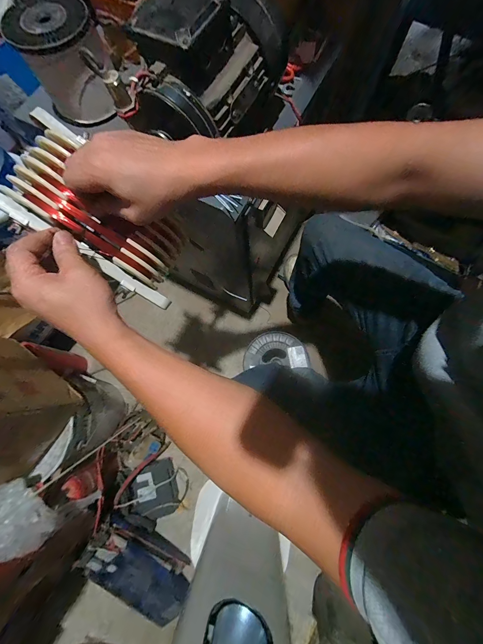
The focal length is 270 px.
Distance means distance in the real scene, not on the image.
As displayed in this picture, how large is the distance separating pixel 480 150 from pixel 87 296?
370 mm

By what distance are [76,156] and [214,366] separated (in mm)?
892

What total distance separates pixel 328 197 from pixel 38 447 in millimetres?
831

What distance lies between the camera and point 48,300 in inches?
9.67

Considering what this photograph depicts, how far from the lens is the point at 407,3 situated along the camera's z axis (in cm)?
44.8

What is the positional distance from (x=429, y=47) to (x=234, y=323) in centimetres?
91.2

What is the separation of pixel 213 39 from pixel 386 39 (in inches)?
20.04

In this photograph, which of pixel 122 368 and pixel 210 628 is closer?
pixel 122 368

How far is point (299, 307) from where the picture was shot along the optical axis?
903 mm

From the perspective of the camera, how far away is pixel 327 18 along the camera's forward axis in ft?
1.796

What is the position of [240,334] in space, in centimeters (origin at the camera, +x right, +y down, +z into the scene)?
(-0.1, 4.4, 107.7)

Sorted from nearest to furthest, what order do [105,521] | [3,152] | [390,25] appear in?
[390,25]
[3,152]
[105,521]

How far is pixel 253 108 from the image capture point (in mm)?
461

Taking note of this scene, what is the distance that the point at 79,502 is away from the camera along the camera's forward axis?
2.382 ft

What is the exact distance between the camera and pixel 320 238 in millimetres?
563

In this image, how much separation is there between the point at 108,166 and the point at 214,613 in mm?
684

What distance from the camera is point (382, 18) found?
19.64 inches

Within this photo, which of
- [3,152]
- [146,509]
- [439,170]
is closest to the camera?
[439,170]

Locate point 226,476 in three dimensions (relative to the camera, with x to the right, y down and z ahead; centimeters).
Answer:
(-1.3, 13.5, 24.2)

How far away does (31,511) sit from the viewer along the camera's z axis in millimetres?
621

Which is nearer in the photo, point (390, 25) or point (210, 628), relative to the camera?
point (210, 628)

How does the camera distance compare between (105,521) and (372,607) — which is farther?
(105,521)

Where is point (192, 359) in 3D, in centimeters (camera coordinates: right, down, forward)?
(-19.4, 14.3, 107.5)
